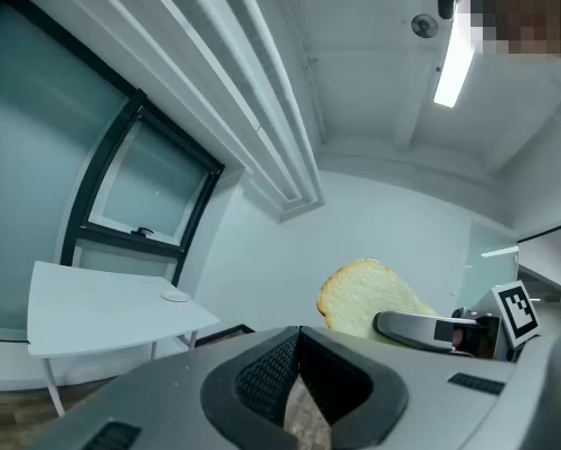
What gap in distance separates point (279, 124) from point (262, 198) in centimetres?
82.8

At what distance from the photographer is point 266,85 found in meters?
0.90

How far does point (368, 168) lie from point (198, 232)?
2.13 meters

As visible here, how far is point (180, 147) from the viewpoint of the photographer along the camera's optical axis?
1.15 meters

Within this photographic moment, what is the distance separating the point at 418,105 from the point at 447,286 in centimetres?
198.5

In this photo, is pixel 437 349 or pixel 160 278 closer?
pixel 437 349

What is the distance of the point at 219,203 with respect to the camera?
1.41 meters

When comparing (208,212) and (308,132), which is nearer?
(208,212)

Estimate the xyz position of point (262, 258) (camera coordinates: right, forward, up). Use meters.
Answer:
(-0.235, 2.087, -0.413)

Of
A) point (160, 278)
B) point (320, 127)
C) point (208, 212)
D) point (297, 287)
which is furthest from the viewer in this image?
point (320, 127)

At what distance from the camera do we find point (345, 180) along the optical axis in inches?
82.06

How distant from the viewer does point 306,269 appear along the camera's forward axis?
1.90 m

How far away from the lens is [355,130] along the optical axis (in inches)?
86.68

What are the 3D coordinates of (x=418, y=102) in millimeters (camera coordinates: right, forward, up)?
(1396, 1240, 1334)

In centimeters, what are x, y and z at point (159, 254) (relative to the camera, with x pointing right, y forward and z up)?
(-97.0, 119.0, -21.7)

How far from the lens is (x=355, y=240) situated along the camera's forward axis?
1796 mm

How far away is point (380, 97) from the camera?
5.142 ft

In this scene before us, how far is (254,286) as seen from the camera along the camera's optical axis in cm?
207.1

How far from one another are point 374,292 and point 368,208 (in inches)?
77.27

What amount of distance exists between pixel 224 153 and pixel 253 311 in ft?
5.93

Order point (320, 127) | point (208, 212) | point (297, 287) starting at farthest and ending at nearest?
point (320, 127)
point (297, 287)
point (208, 212)

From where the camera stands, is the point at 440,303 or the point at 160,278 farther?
the point at 440,303

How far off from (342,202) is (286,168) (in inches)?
33.32
